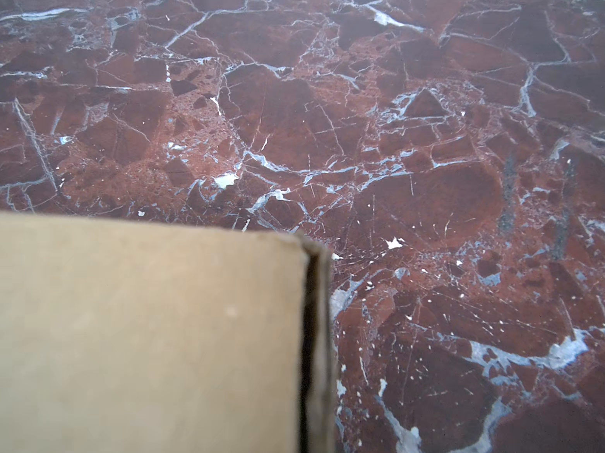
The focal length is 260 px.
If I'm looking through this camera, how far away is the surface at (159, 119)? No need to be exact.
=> 27 cm
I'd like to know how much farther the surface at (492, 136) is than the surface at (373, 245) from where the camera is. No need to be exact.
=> 5 cm
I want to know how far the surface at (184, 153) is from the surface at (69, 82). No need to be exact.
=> 18 cm
